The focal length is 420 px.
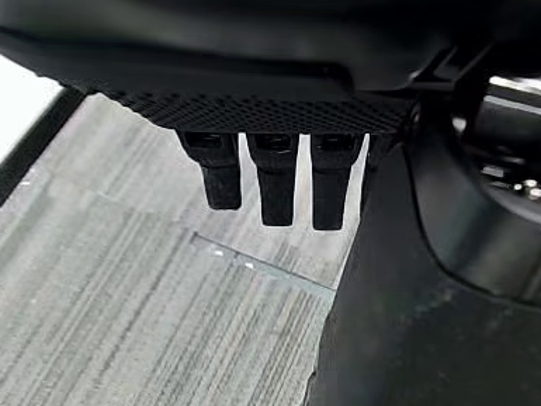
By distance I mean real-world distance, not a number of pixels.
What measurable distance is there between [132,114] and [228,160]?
0.708 metres

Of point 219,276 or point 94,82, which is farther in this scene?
point 219,276

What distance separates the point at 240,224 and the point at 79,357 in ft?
0.954

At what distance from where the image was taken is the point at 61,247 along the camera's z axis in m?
0.705

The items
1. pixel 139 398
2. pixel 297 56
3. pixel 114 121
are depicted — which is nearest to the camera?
pixel 297 56

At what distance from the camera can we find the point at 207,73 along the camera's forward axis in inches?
2.56

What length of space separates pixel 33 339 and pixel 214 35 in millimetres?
711

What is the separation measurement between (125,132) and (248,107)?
754 millimetres

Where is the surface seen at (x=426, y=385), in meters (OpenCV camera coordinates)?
(0.029, 0.034, 0.076)

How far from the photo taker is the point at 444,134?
0.064m

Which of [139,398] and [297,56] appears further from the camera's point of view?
[139,398]

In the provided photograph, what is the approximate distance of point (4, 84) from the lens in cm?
73.4

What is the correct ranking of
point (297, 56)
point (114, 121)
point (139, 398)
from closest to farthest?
point (297, 56)
point (139, 398)
point (114, 121)

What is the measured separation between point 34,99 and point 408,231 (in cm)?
85.3

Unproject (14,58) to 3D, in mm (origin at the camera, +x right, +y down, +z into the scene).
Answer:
(-36, -21, 65)

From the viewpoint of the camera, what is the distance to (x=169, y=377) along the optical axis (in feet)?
1.951

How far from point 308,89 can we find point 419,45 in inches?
0.72

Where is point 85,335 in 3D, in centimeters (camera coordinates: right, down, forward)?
(-26.3, 18.9, 63.9)

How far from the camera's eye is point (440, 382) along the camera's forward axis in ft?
0.244

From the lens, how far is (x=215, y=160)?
0.143m

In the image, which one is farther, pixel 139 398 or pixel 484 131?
pixel 139 398

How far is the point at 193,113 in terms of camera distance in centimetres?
8.3

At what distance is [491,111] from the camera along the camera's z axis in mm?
60
